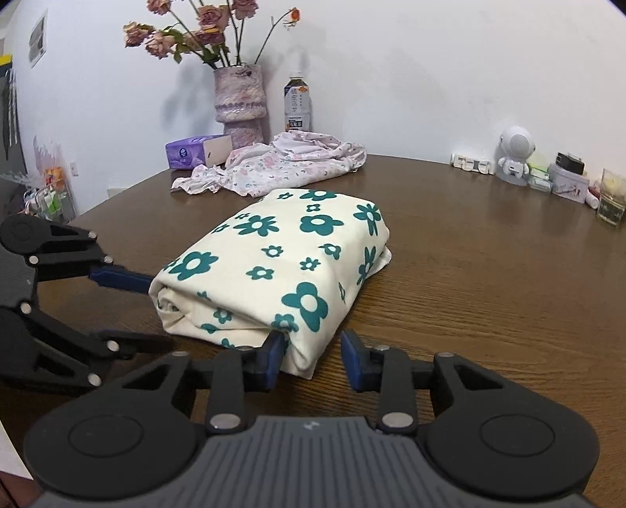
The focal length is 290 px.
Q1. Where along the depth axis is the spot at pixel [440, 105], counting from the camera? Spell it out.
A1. Fifty-eight centimetres.

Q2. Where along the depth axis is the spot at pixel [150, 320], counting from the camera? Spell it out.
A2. Twenty-two centimetres.

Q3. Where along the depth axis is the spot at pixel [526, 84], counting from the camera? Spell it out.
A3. Forty-six centimetres.

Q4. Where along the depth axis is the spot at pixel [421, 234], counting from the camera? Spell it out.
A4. Thirty-three centimetres.

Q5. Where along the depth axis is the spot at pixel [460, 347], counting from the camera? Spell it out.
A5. Nineteen centimetres.

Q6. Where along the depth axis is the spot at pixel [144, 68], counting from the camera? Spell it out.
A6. Seventy-nine centimetres.

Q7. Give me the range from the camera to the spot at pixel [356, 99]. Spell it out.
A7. Sixty-five centimetres.

